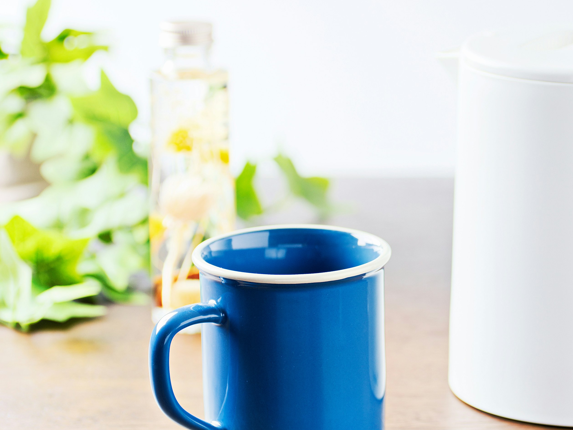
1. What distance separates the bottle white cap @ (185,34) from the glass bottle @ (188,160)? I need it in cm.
The distance is about 7.4 centimetres.
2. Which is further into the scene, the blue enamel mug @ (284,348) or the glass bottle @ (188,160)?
I think the glass bottle.
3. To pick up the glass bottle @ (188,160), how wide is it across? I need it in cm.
That'd be about 4.3 centimetres.
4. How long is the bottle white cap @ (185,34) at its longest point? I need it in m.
Around 0.029 metres, longest side.
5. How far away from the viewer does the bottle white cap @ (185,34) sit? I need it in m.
Maybe 0.741 metres.
